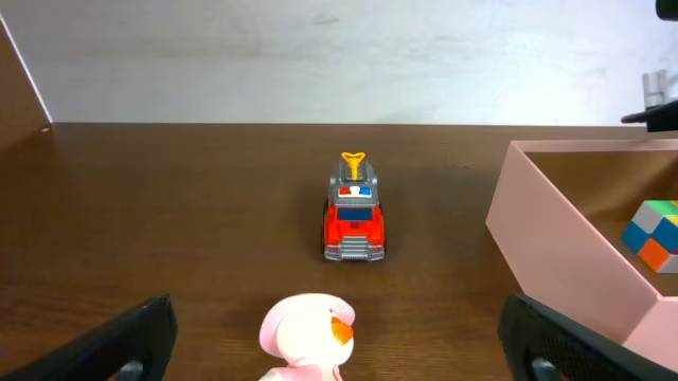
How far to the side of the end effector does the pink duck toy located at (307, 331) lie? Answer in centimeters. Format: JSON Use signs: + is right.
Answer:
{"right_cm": -2.1}
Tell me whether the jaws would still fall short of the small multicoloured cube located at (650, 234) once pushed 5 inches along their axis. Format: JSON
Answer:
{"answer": true}
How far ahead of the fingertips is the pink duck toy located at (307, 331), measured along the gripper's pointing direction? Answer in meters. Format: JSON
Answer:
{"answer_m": 0.094}
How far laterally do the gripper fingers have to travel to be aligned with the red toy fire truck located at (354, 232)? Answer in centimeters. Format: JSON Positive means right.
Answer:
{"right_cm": 1.3}
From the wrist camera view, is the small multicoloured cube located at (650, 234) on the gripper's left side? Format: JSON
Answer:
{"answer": false}
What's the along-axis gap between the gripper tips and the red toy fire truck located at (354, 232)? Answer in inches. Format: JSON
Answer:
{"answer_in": 8.0}
